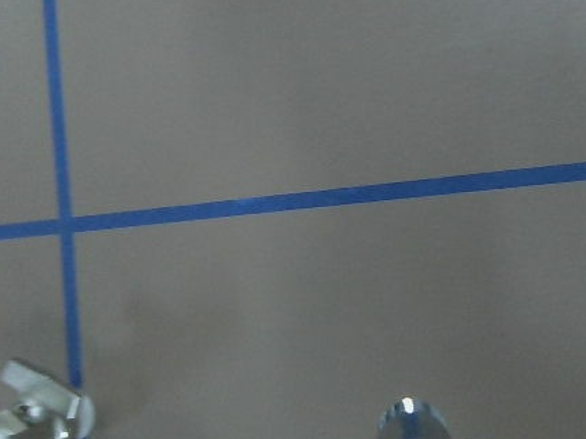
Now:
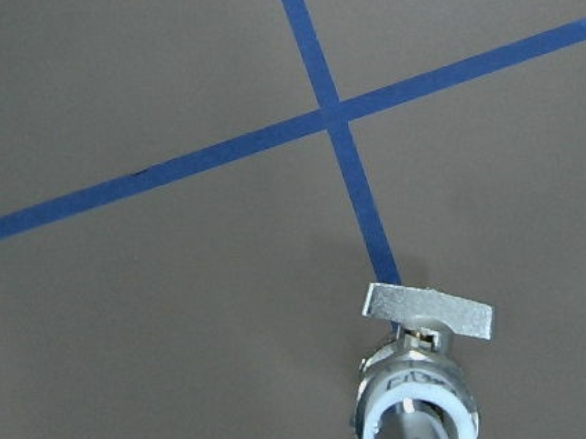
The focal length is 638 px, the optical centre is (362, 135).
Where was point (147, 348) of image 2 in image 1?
out of view
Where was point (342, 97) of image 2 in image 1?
[71, 215]
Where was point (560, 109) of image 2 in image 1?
[204, 263]
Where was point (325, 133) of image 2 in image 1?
[58, 237]
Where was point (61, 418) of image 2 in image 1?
out of view
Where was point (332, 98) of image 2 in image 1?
[68, 213]
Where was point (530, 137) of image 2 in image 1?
[179, 277]
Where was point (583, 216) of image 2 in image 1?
[198, 344]
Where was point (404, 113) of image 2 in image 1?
[105, 237]
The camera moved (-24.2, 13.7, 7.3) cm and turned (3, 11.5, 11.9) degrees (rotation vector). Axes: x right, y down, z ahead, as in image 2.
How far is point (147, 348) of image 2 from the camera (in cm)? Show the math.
In image 1: out of view, so can't triangulate
Estimated depth: about 28.5 cm
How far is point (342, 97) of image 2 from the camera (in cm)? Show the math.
In image 1: (71, 215)
Lens distortion: small
With the camera's turn undone = (71, 215) rotated by (-3, -11.5, -11.9) degrees = (-74, 342)
Disparity in x = -74 - 342 = -416 px
Pixels from centre = -74 - 362 = -436 px
Depth = (focal length * move right - pixels from centre * move ahead) / disparity = (638 * (-24.2) - (-436) * 7.3) / (-416) = (-15439.6 - (-3182.8)) / (-416) = -12256.8 / (-416) = 29.5 cm
